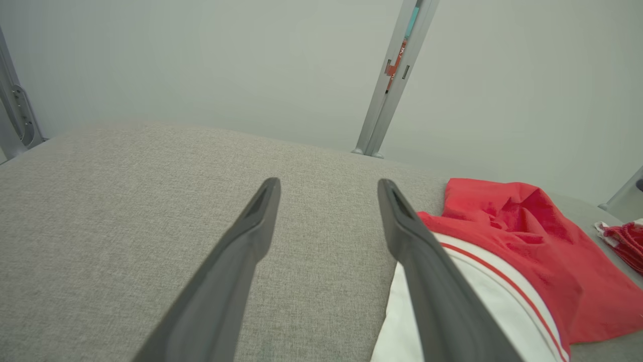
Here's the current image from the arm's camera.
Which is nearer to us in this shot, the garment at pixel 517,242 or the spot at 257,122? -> Comparing the garment at pixel 517,242 and the spot at 257,122, the smaller distance from the camera belongs to the garment at pixel 517,242.
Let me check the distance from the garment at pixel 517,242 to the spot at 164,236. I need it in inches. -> The spot at 164,236 lies at a distance from the garment at pixel 517,242 of about 11.4in.
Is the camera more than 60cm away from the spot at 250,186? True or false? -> false
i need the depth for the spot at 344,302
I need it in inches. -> In camera coordinates, the spot at 344,302 has a depth of 7.6in.
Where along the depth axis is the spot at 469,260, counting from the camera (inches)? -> The z-distance from the camera to the spot at 469,260 is 7.1in.
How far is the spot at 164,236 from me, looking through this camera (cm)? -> Seen from the camera, the spot at 164,236 lies at a depth of 20.8cm.
